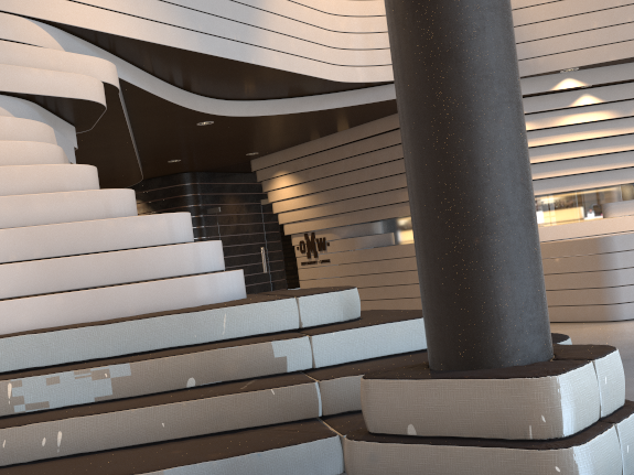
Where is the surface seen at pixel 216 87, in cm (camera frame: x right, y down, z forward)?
(-101, -150, 979)

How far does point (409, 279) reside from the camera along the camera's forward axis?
13.0 meters

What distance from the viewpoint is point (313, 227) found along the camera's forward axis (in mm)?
14429

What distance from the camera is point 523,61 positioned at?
34.9ft

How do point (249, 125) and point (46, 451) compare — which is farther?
point (249, 125)

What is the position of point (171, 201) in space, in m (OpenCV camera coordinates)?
(-2.40, -0.60, 15.93)

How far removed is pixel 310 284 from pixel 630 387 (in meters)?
8.57

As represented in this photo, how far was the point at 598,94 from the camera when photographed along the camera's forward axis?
36.1 feet

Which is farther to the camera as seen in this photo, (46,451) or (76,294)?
(76,294)

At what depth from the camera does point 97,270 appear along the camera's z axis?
4.98m

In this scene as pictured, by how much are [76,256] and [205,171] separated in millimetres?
11380

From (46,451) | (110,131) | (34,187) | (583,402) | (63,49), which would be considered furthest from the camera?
(110,131)

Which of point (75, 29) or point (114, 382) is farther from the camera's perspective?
point (75, 29)

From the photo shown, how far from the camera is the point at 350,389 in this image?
4354 millimetres

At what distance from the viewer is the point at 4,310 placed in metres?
4.60

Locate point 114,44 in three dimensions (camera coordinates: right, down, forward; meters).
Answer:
(-1.55, -1.47, 7.40)

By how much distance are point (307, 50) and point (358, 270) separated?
4.62m

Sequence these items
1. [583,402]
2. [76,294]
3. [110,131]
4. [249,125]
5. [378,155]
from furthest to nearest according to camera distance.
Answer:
1. [378,155]
2. [249,125]
3. [110,131]
4. [76,294]
5. [583,402]

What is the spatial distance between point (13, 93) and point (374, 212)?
7771 mm

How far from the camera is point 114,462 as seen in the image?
3.86m

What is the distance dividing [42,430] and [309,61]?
6481mm

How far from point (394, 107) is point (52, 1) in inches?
230

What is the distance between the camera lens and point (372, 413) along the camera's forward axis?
297cm
